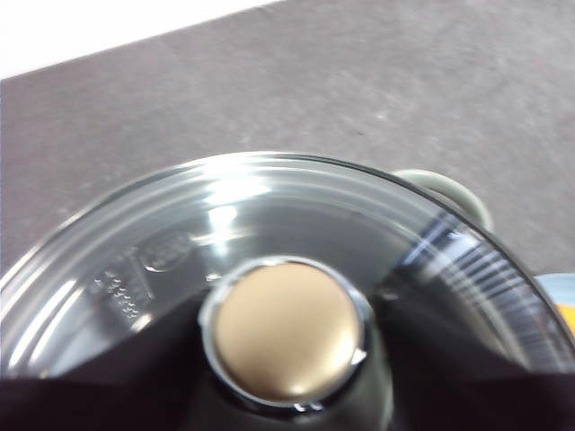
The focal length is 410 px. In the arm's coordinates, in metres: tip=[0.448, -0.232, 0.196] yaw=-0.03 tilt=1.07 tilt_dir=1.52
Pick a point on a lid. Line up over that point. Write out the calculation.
Lid: at (171, 240)
Where the gripper would land: (293, 298)
Gap right in the image ≈ -0.062 m
Gap up in the image ≈ 0.064 m
Image right, in the arm's axes = (cos(yaw), sin(yaw)) = (cos(-0.03), sin(-0.03)) = (1.000, -0.030)
Image up, in the arm's axes = (-sin(yaw), cos(yaw)) = (0.030, 1.000)
Move = gap right * image right + gap up * image up = -0.062 * (1.000, -0.030) + 0.064 * (0.030, 1.000) = (-0.060, 0.066) m
New position = tip + move = (0.448, -0.232) + (-0.060, 0.066) = (0.388, -0.166) m
Distance to move = sqrt((-0.060)^2 + 0.066^2) = 0.089 m
Already lined up (within 0.02 m)? 0.089 >= 0.02, so no
